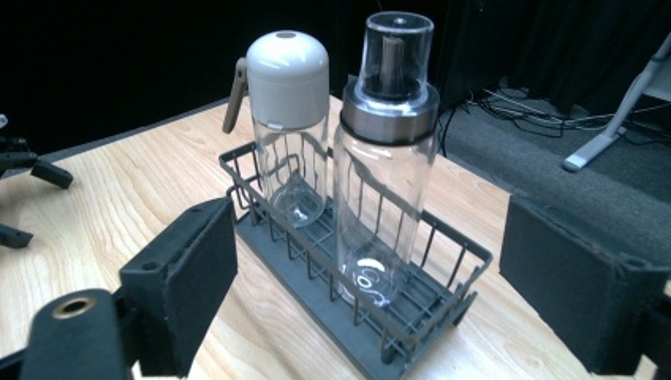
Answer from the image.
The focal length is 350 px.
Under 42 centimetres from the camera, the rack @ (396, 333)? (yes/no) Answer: Yes.
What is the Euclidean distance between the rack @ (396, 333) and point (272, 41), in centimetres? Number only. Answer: 20
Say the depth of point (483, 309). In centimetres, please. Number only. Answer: 32
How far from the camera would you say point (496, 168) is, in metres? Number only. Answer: 1.49
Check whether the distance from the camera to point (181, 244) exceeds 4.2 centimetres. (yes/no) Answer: Yes.
